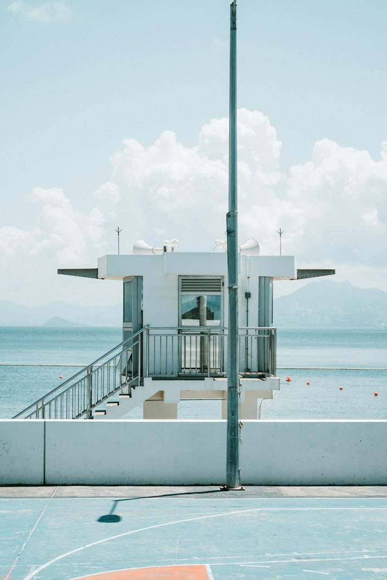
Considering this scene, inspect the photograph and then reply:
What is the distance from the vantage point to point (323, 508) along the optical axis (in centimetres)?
1224

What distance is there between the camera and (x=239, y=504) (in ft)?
40.5

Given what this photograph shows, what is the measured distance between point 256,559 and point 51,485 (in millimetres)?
5328

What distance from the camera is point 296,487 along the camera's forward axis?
13.8m

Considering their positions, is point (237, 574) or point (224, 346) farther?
point (224, 346)

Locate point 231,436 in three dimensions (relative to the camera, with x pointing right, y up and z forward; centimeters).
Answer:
(66, -252, 1318)

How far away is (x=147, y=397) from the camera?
66.0ft

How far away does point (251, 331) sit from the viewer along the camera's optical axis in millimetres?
20770

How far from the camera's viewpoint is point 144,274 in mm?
20536

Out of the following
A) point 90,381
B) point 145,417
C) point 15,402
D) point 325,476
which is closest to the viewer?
point 325,476

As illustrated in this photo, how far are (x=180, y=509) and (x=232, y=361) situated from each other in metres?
2.82

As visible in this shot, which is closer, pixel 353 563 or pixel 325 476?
pixel 353 563

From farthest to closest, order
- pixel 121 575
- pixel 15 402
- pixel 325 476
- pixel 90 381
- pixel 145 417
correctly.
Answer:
pixel 15 402 > pixel 145 417 > pixel 90 381 > pixel 325 476 > pixel 121 575

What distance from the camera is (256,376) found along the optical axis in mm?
20810

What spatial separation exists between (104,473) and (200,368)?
7.37 metres

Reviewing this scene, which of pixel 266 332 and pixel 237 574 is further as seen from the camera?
pixel 266 332

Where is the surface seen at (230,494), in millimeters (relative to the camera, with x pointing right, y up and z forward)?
(622, -3476, 12984)

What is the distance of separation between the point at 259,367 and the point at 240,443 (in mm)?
7540

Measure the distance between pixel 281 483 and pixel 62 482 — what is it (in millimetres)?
3922

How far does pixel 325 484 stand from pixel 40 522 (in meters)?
5.40

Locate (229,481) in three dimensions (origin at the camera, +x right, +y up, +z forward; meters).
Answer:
(0.63, -3.32, 13.28)

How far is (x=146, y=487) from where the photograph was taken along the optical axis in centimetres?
1353

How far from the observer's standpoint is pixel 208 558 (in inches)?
369
